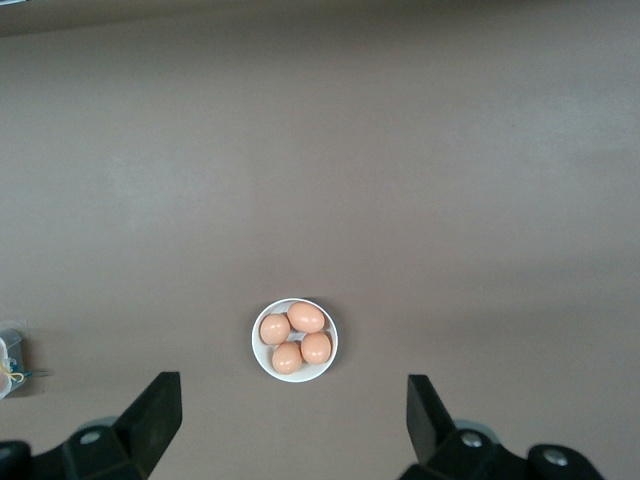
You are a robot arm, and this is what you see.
**Would the topmost egg be narrow enough to fit between fingers spread 83 millimetres apart? (Y/N)**
Y

**how far and which way, in camera directions (left/right, up/down, forward/back), is the bowl at (263, 350) from the topmost egg at (305, 315)?**
Left: 60 millimetres, down: 53 millimetres, forward: 20 millimetres

